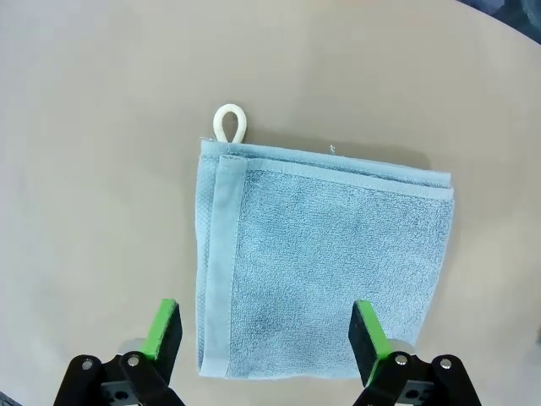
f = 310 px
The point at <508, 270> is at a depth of 22 cm.
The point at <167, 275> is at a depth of 23 cm.
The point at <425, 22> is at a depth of 17 cm.
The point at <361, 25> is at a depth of 17 cm.
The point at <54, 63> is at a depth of 19 cm.
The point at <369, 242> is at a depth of 21 cm.
